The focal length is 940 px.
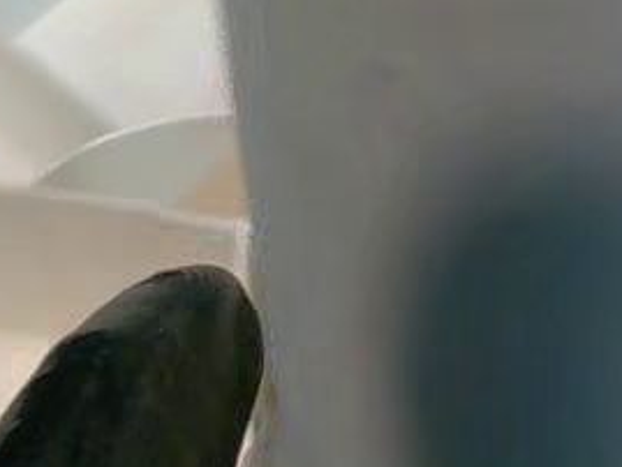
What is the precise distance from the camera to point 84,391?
0.071 metres

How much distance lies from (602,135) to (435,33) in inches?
0.44

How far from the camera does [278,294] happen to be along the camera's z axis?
6.9 cm

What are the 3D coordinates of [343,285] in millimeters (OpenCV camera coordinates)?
(2, 3, 62)

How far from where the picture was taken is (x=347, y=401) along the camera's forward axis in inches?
2.69

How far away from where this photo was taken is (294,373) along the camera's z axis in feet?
0.238

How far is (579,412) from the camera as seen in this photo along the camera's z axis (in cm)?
6.1

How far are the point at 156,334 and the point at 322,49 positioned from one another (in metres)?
0.034

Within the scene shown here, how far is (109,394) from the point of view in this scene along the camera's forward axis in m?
0.072

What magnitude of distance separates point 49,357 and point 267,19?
0.035 m

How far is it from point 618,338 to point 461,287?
1.1 centimetres

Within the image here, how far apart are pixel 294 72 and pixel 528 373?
0.95 inches

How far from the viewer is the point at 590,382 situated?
60 millimetres

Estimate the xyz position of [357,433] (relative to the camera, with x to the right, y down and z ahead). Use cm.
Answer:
(0.3, 1.4, 6.9)

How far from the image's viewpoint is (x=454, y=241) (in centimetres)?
5.7

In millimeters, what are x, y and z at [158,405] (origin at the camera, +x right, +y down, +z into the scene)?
(-11, 13, 74)

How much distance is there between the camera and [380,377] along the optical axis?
6.5cm
